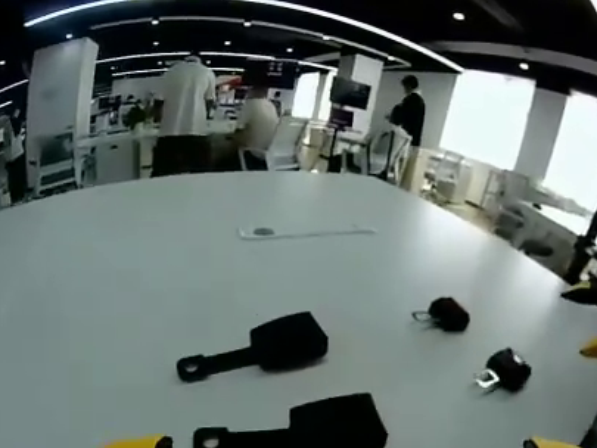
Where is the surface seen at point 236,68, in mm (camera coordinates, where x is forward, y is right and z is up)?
(5493, -1263, 3064)

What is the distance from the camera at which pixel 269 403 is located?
237 millimetres

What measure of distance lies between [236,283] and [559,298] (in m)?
0.631

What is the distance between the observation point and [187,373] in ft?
0.828

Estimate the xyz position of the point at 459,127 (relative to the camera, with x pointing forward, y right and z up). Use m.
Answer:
(4.753, 2.665, 1.809)

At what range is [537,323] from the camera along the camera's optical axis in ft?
1.258

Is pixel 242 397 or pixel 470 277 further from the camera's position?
pixel 470 277

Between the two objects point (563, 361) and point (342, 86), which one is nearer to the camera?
point (563, 361)

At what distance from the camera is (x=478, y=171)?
3.884m

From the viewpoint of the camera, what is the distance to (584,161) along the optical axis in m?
2.990

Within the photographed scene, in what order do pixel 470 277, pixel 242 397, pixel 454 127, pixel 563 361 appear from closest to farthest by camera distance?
pixel 242 397 → pixel 563 361 → pixel 470 277 → pixel 454 127

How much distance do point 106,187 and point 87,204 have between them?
5.19 inches

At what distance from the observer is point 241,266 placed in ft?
1.462

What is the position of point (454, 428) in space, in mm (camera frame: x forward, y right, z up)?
(214, 141, -183)

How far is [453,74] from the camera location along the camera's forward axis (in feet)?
15.612

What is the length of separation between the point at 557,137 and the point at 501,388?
4.914 m

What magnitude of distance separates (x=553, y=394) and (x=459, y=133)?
213.08 inches

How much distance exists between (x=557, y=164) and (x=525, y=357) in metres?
4.702

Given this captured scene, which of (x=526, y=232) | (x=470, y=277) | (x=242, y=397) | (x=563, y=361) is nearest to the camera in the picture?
(x=242, y=397)

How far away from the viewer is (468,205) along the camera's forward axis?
385.7 cm

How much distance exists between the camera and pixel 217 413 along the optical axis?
0.221 m

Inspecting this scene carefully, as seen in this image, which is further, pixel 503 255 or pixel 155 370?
pixel 503 255

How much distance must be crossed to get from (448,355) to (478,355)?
45 millimetres
